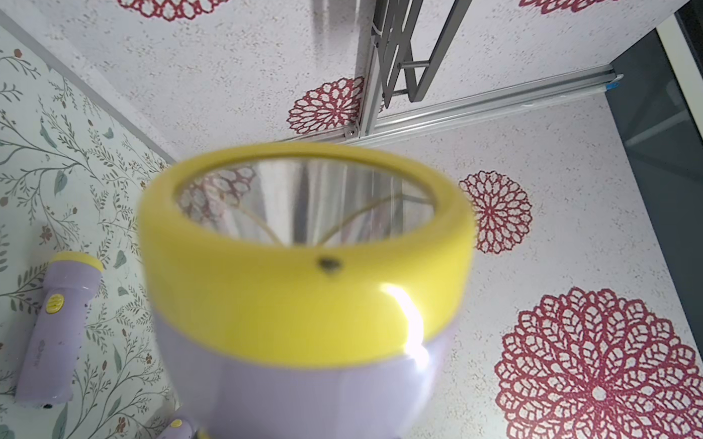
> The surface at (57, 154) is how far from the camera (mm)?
311 mm.
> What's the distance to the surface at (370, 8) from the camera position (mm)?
457 mm.
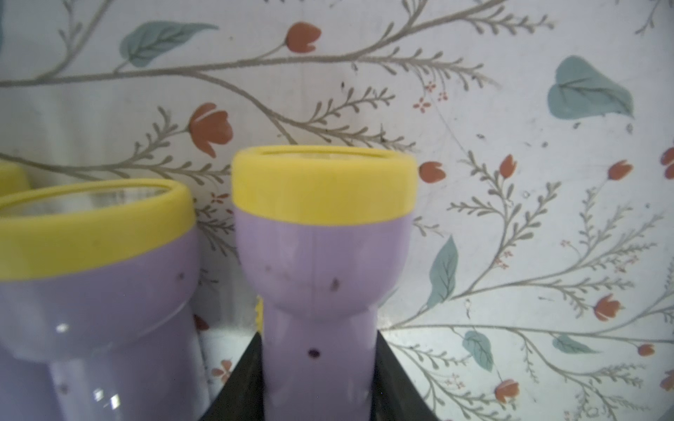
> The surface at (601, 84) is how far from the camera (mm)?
78 mm.
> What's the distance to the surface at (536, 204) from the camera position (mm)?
88 mm.
